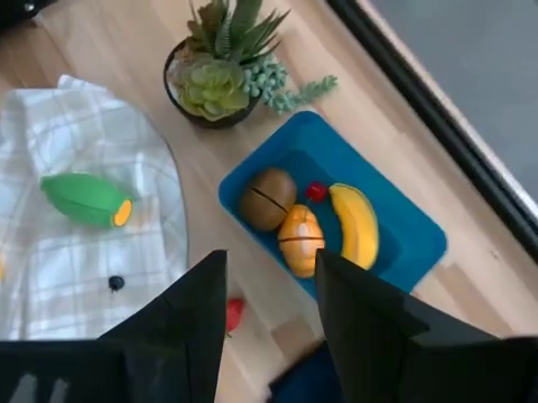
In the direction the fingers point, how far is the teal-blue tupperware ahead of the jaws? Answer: 249 mm
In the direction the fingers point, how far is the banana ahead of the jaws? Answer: 232 mm
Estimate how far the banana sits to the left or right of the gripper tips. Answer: 101 mm to the right
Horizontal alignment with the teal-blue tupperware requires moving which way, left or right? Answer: Right
